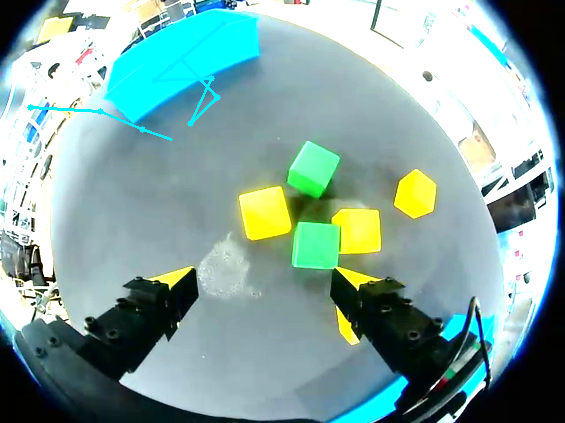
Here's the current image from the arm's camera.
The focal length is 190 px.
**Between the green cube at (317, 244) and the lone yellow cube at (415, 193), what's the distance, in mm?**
97mm

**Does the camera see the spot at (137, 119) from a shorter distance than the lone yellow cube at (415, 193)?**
nope

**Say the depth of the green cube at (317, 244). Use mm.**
115mm

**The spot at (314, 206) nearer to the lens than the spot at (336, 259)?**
nope

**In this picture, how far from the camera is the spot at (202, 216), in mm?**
153mm

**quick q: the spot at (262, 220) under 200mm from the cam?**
yep

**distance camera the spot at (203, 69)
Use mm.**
194mm

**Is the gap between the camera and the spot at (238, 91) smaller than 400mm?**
yep

